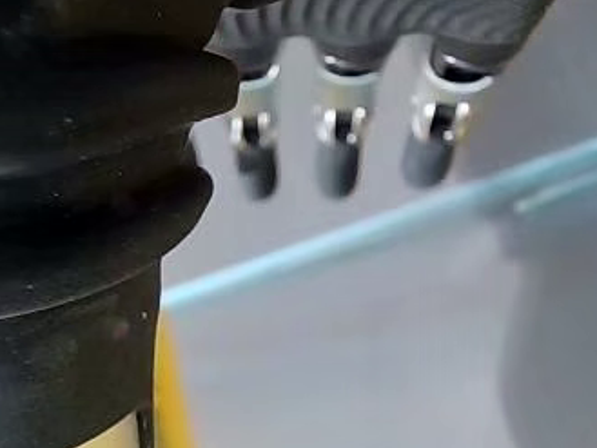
dist point (236, 84) to point (173, 13) in inches? Number only.
=> 0.6
Pick the nearer of point (236, 84) and point (436, 75).
=> point (236, 84)
how far point (149, 127) from point (77, 296)
I need it in inches. Number only.
=> 0.9
please estimate depth for point (345, 107)
I need it in inches. Number only.
=> 7.0
Depth of point (149, 127) from the viewer in inches? Number only.
=> 2.4
